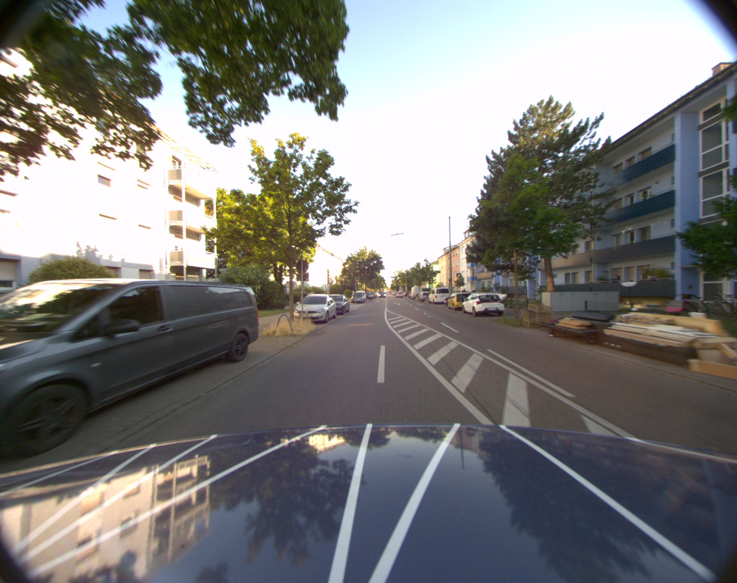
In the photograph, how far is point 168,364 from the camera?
4.16 m

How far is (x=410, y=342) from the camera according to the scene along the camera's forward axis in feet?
27.6

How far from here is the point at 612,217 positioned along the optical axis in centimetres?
2004

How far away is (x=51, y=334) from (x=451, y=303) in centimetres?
2117

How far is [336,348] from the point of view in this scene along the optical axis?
7804 mm

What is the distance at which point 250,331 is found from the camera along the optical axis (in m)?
6.57

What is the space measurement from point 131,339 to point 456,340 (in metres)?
8.20

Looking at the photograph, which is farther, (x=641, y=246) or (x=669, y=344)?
(x=641, y=246)

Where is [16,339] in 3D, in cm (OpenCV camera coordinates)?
(-405, 51, 296)

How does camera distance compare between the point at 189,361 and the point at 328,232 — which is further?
the point at 328,232

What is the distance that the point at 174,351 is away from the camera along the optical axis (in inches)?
168

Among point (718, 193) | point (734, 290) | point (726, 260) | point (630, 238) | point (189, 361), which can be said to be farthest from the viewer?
point (630, 238)

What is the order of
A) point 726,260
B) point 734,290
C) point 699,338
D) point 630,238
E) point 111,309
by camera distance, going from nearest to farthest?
point 111,309 → point 699,338 → point 726,260 → point 734,290 → point 630,238

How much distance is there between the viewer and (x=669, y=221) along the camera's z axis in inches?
668

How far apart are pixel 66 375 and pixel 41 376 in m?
0.22

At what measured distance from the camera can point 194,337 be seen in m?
4.65

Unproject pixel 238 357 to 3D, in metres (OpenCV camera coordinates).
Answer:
(-3.05, 1.46, 6.01)

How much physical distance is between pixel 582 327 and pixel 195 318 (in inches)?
400

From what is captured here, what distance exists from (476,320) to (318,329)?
9.46 m

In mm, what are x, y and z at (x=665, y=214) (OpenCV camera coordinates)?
(19589, -5264, 17162)

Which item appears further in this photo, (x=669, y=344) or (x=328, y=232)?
(x=328, y=232)

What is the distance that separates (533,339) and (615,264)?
61.7 ft

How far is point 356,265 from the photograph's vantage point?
43.1 meters
